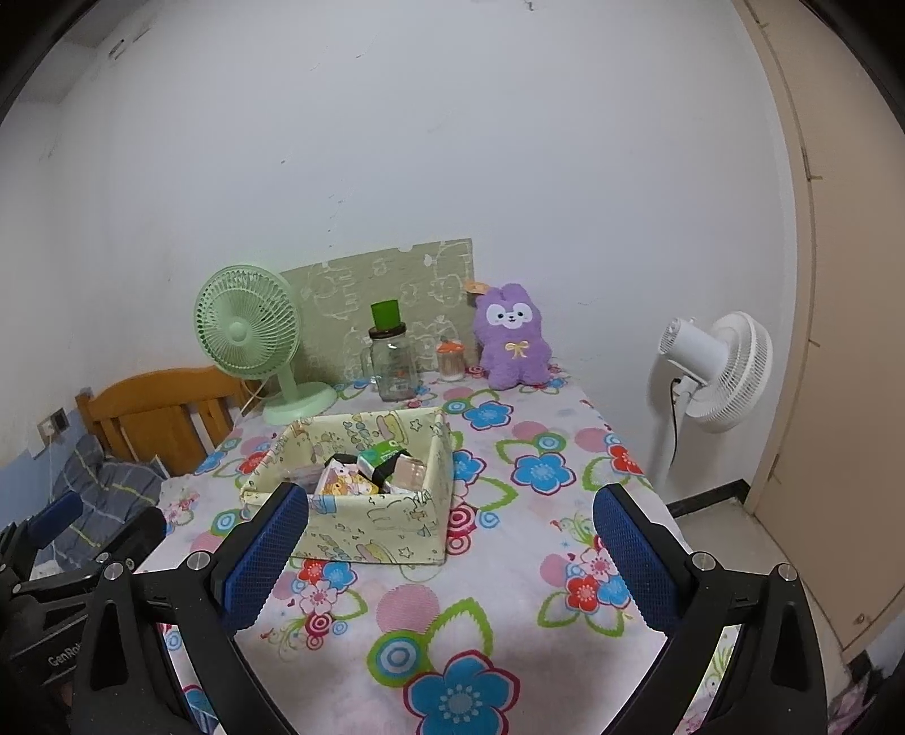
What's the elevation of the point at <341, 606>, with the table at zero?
0.0 centimeters
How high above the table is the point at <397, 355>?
8.7 centimeters
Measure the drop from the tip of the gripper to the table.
19.2 centimeters
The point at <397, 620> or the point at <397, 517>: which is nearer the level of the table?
the point at <397, 620>
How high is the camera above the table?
27.8 centimeters
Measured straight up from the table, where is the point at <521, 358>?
5.4 centimeters
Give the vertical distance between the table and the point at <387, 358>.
8.4 centimeters
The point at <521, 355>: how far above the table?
6.0 centimeters
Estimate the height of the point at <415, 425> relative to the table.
7.9 centimeters
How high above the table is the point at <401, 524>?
6.5 centimeters
